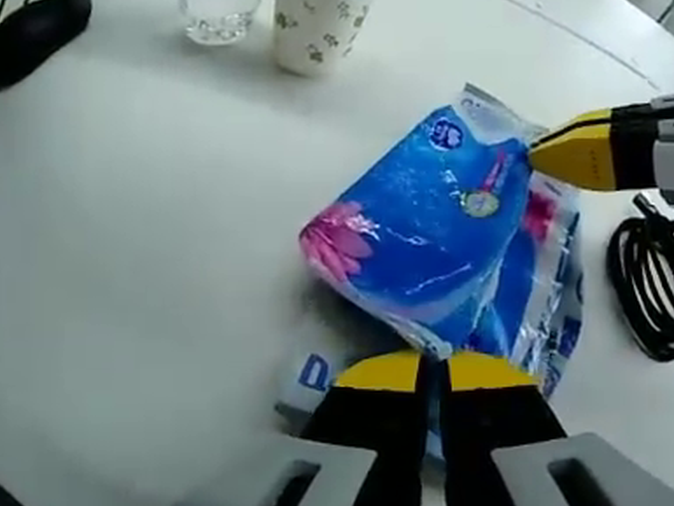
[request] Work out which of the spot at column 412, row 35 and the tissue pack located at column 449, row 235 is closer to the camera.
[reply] the tissue pack located at column 449, row 235
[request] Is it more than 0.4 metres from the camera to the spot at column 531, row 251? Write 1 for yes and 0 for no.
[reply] 0
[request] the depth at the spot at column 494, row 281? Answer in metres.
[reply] approximately 0.132 metres
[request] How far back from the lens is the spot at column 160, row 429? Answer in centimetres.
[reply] approximately 12.2 centimetres
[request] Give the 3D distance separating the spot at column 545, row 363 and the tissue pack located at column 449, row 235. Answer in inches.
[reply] approximately 3.2 inches
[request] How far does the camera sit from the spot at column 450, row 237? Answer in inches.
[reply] approximately 5.4 inches
